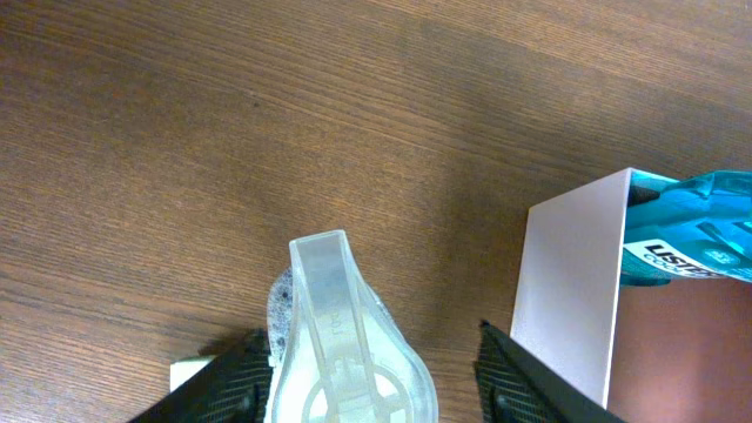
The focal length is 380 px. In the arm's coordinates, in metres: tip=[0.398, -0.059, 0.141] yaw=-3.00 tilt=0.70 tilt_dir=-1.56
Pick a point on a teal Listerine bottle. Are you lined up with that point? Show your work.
Teal Listerine bottle: at (687, 233)
Where the gripper would land if lowered straight down: (373, 347)
Offset right in the picture ≈ 0.131 m
Offset up in the picture ≈ 0.039 m
Picture right, in the arm's axes = (cos(yaw), sin(yaw)) = (cos(-3.00), sin(-3.00)) = (-0.990, -0.141)
Picture up, in the arm's axes = (-sin(yaw), cos(yaw)) = (0.141, -0.990)
Move = offset right × picture right + offset up × picture up = 0.131 × (-0.990, -0.141) + 0.039 × (0.141, -0.990) = (-0.124, -0.057) m
Goal = tip + move = (0.398, -0.059) + (-0.124, -0.057) = (0.274, -0.116) m
Length of the move = √((-0.124)² + (-0.057)²) = 0.136 m
Lined up (within 0.02 m)? 0.136 ≥ 0.02, so no
